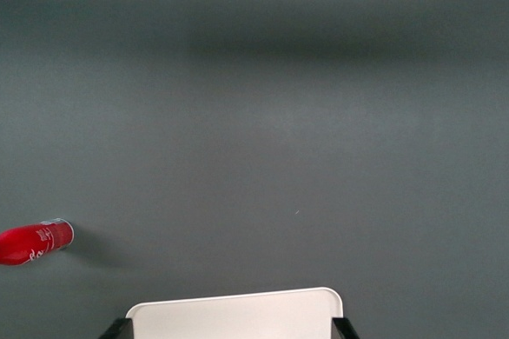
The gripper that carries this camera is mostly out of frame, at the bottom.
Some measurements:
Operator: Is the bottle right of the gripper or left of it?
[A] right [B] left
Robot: [B]
